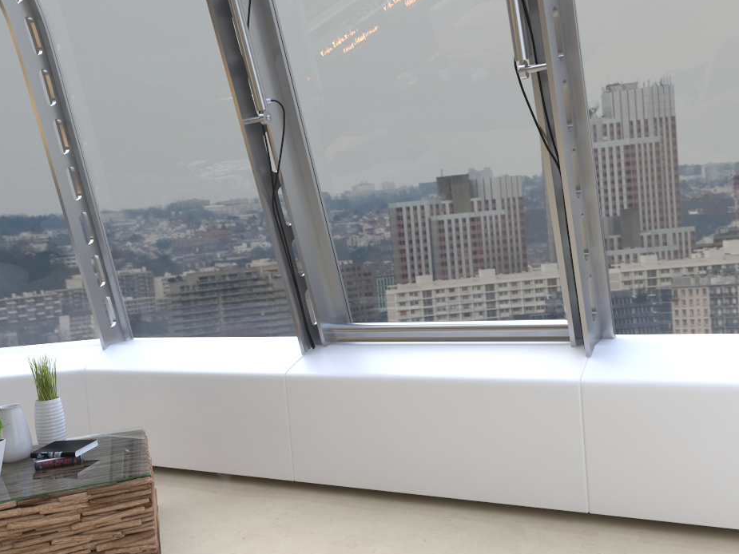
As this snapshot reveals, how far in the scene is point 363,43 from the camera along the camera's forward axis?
3438 mm

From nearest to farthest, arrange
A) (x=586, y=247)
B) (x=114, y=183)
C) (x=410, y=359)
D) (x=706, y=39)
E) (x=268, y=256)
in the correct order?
(x=706, y=39) → (x=586, y=247) → (x=410, y=359) → (x=268, y=256) → (x=114, y=183)

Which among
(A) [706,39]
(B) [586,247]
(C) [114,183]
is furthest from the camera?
(C) [114,183]

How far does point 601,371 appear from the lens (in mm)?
3044

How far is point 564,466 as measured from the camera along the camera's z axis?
3079mm

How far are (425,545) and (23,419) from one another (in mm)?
1938

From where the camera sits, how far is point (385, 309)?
397 centimetres

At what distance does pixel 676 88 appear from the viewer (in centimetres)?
291

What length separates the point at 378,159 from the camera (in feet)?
11.9

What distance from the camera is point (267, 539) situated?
3.21m

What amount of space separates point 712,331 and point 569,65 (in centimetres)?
138

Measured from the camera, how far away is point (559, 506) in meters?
3.11

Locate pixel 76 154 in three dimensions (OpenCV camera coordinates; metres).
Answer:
(-1.87, -0.78, 4.54)

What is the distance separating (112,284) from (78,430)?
983mm

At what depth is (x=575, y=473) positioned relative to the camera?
10.0 feet

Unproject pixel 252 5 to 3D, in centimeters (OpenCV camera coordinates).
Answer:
(-58, -134, 350)

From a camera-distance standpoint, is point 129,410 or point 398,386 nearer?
point 398,386

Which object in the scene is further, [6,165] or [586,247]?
[6,165]

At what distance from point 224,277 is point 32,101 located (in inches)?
59.3

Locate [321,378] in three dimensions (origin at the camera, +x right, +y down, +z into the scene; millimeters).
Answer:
(-246, 523, 3645)

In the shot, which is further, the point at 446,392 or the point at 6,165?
the point at 6,165

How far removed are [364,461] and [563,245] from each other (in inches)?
57.0

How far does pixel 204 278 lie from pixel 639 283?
102 inches
